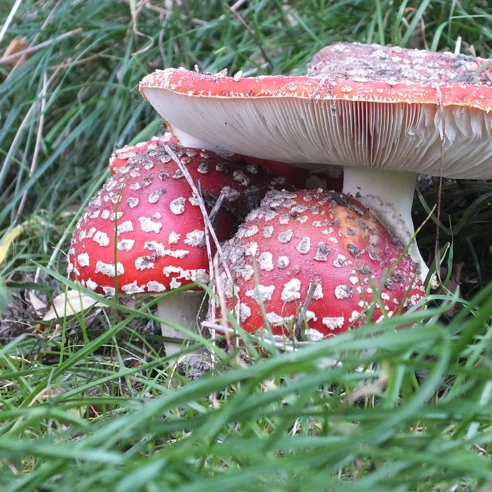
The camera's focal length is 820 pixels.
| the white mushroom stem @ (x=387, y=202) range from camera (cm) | 27.8 |
